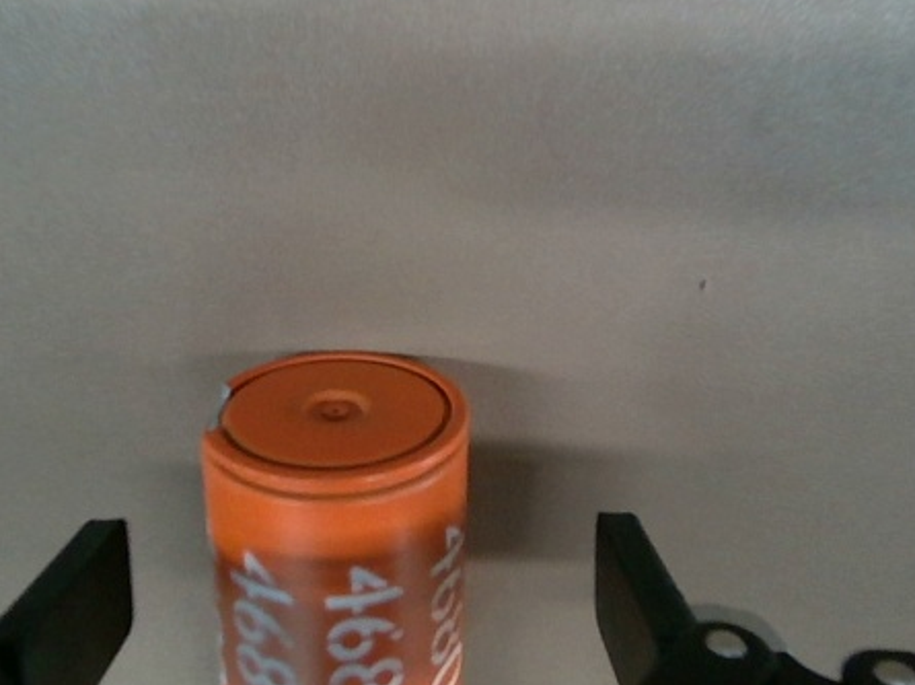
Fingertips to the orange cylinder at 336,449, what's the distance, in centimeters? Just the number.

4

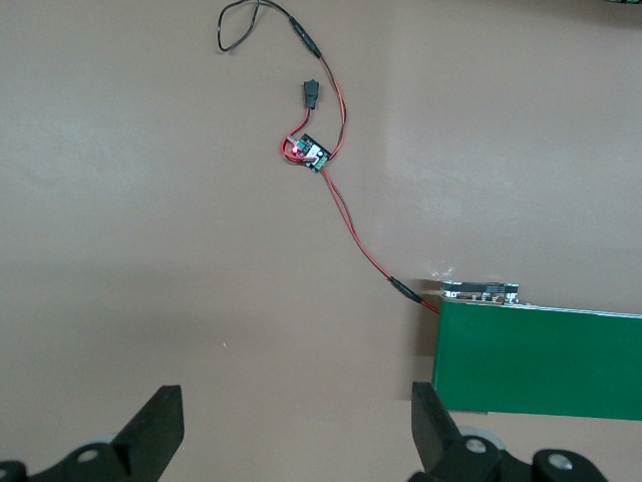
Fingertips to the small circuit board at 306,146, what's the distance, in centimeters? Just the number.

44

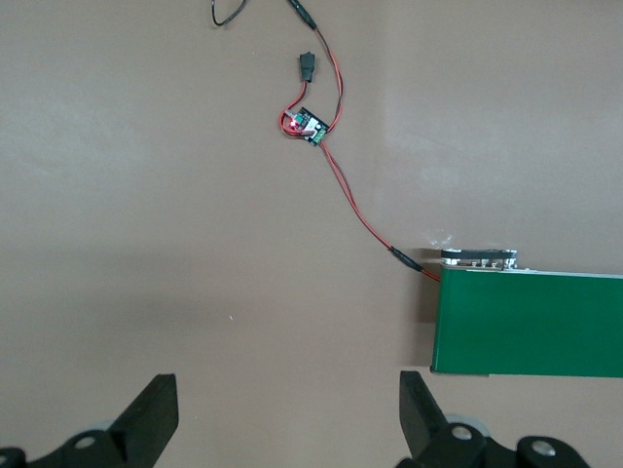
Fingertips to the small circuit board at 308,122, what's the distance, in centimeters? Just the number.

44

